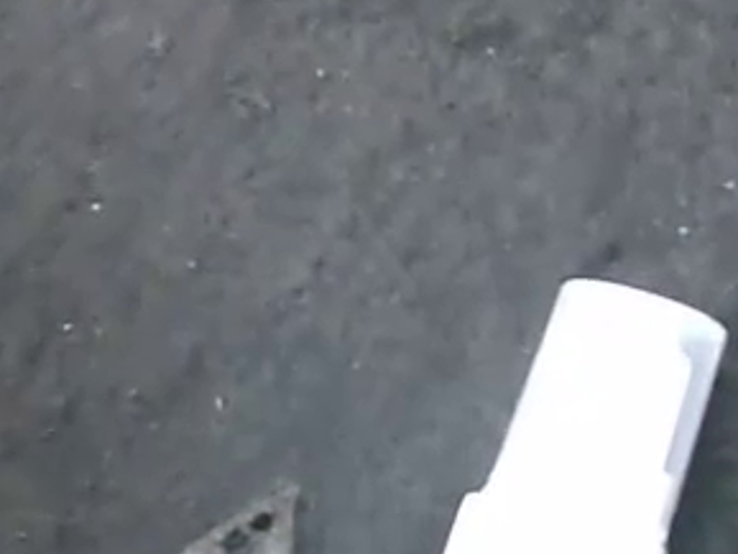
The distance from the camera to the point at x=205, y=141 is 15.7 cm.
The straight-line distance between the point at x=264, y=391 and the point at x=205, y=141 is 3.4 cm.
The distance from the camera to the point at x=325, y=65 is 15.3 cm.
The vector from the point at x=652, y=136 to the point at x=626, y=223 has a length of 1.1 cm.
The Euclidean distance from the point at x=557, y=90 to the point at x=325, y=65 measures 3.1 cm.
